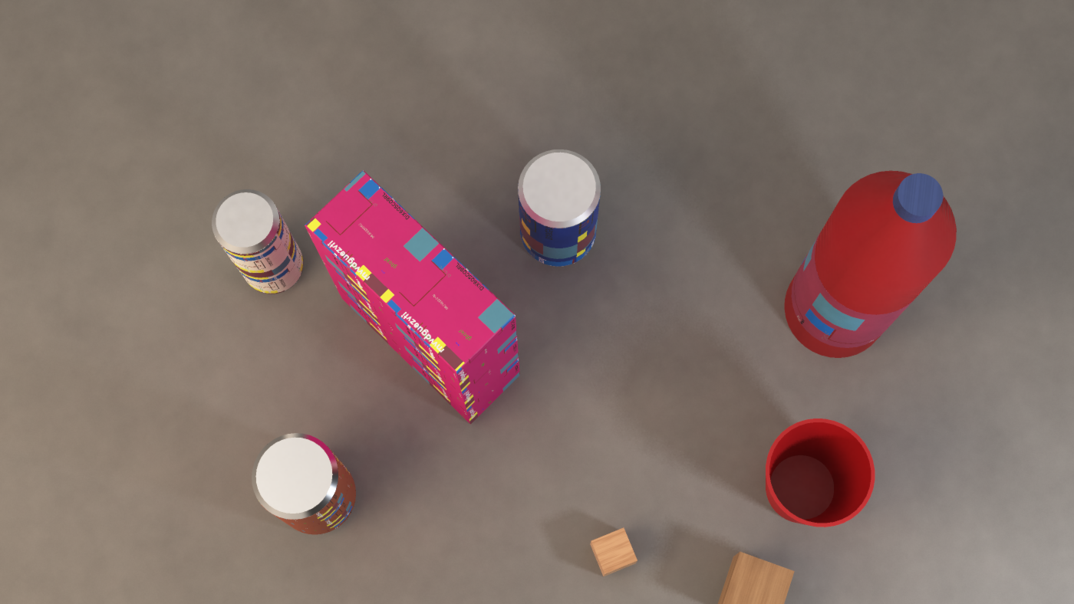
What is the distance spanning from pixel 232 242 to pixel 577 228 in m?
0.272

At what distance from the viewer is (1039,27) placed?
4.581 ft

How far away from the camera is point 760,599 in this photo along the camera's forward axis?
1228 mm

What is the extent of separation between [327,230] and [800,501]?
46.0 cm

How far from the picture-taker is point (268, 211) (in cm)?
121.7

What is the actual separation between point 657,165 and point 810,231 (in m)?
0.145

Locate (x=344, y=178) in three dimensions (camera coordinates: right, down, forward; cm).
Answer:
(-16.9, -10.8, 136.4)

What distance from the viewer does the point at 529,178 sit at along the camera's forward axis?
123.5 centimetres

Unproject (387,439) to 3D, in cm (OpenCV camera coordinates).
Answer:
(-12.6, 11.6, 130.7)

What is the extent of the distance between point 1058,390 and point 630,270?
37.6 centimetres

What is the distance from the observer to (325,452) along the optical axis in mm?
1182

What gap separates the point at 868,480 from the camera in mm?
1211

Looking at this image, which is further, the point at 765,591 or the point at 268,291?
the point at 268,291

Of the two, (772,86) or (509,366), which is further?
(772,86)

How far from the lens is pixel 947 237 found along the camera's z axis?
3.570 ft

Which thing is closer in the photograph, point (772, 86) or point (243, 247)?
point (243, 247)

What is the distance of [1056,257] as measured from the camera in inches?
52.89

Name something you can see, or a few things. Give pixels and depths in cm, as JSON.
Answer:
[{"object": "can", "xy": [258, 241], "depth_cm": 121.1}, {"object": "bottle", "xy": [870, 262], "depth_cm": 108.7}]
